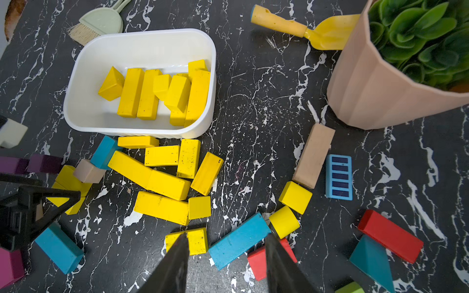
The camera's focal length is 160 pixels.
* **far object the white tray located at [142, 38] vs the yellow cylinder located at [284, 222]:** white tray
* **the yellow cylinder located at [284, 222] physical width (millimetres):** 31
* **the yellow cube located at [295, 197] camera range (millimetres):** 219
